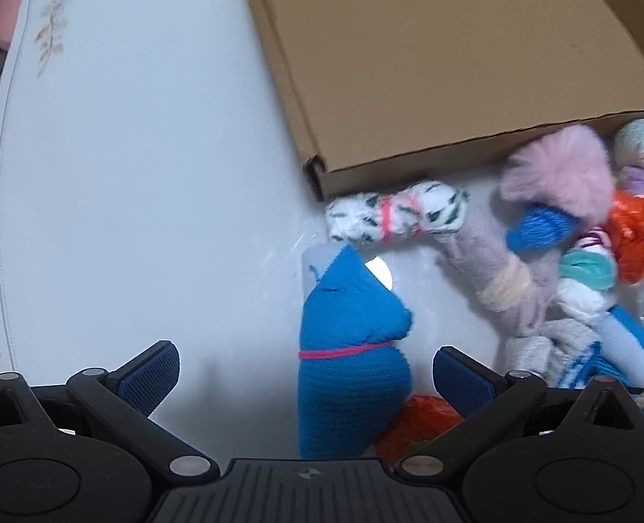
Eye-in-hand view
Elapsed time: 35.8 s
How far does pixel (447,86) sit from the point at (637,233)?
5.9 inches
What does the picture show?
A black two-fingered gripper is over a white surface with a cardboard box and a group of colourful wrapped, tied bundles.
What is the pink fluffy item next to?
the cardboard box
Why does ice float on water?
Ice floats because it is less dense than liquid water.
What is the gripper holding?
nothing
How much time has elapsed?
The elapsed time is 35.8 seconds.
